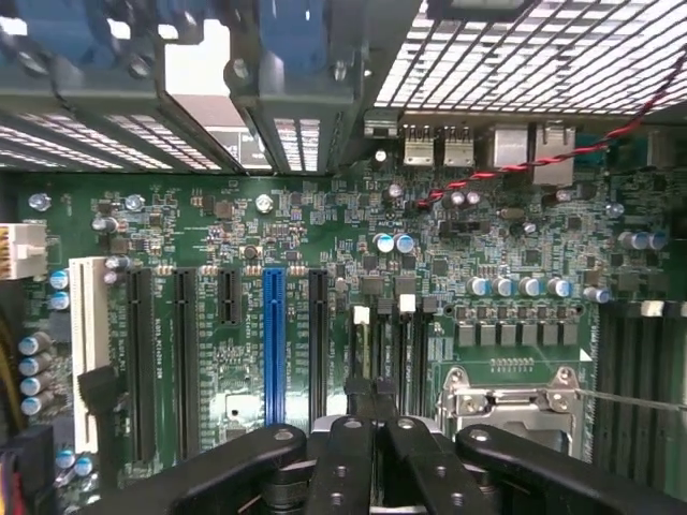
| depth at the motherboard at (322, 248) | 19.9cm. |
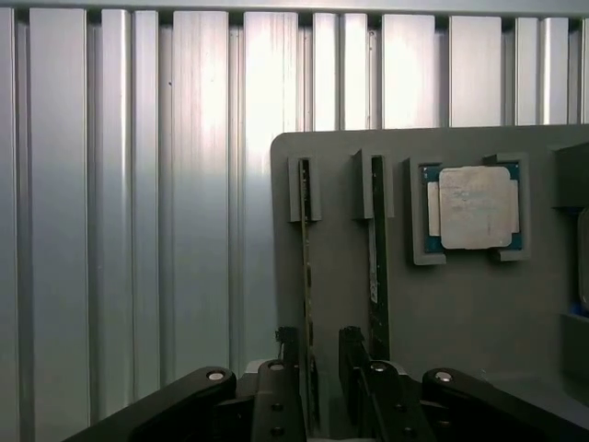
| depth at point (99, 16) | 20.5cm. |
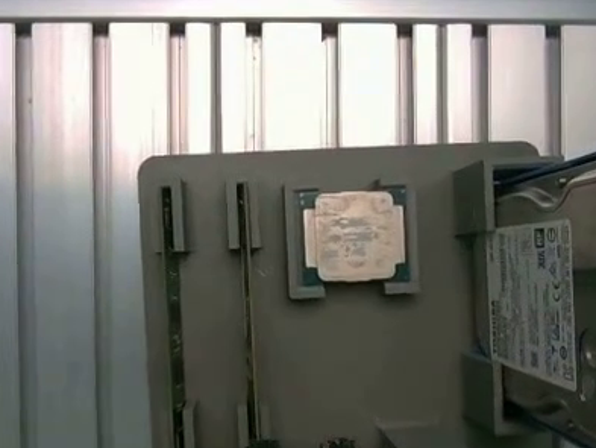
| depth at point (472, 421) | 30.6cm. |
